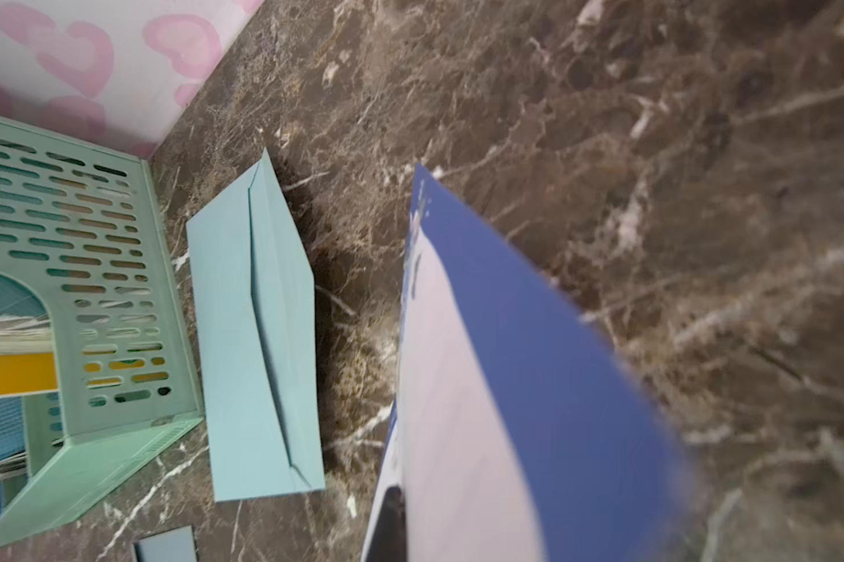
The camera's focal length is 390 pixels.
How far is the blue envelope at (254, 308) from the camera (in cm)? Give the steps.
True span ≈ 21.9 cm
Endpoints: (241, 175), (274, 494)
Span in the image = √((274 − 241)² + (494 − 175)²) = 321 px
Depth = focal length × true span / span in the image = 390 × 21.9 / 321 = 26.6 cm
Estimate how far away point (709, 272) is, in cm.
14.3
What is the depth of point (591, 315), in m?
0.16
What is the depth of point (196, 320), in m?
0.33
